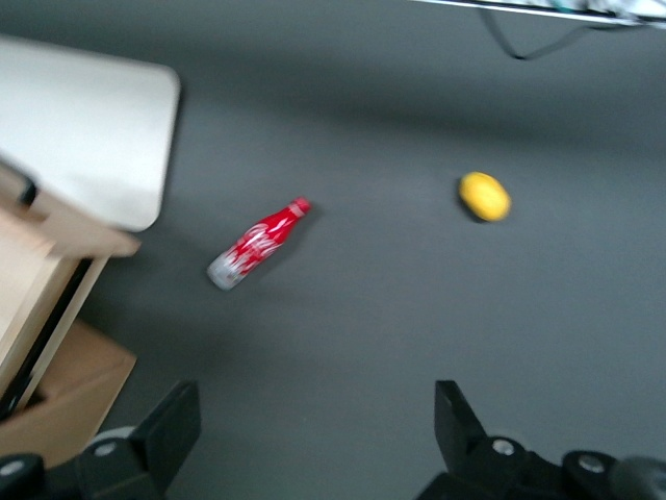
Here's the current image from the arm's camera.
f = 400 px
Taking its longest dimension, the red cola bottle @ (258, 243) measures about 7.9 in.
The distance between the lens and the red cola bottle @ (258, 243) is 25.0 in.
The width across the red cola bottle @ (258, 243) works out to 2.0 in.
